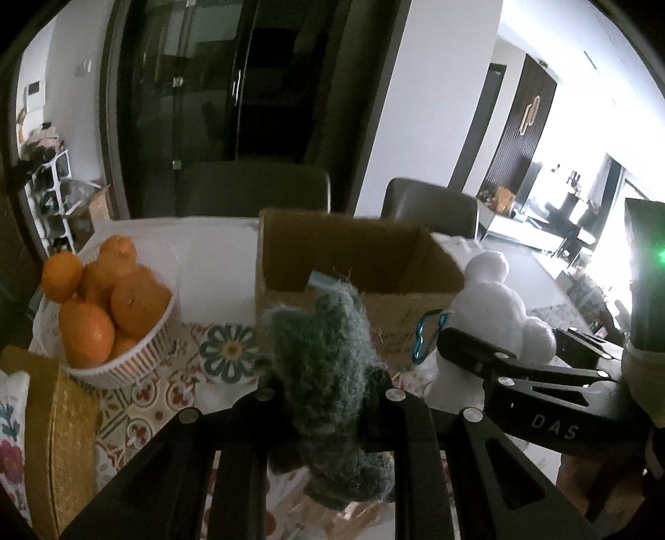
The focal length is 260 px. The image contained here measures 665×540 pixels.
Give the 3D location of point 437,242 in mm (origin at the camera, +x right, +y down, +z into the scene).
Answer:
(148, -54, 326)

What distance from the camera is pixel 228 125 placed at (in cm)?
109.9

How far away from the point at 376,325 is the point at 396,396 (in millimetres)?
169

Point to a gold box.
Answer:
(62,440)

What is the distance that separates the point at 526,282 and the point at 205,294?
2.736 feet

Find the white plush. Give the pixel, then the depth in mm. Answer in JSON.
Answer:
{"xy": [495, 312], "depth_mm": 127}

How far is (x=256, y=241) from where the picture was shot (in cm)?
49.6

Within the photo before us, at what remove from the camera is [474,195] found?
2.482 meters

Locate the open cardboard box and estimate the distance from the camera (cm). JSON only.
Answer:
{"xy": [291, 249], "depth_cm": 33.9}

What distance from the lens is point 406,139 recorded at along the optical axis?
123.0cm

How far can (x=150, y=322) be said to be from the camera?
0.740 feet

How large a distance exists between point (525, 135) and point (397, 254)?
3.054 meters

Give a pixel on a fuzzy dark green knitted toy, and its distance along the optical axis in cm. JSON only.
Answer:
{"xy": [324, 374], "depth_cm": 7.4}

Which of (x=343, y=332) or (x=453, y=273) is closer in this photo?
(x=343, y=332)

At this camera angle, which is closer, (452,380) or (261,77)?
(452,380)

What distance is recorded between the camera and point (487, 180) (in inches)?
90.56

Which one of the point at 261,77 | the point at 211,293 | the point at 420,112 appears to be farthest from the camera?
the point at 420,112

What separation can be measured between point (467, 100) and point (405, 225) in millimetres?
1405

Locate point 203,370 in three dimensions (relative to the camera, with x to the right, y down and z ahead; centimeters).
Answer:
(-16.1, 11.2, 28.5)

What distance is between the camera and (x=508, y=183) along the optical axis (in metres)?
2.336

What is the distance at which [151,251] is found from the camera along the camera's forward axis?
0.341 meters
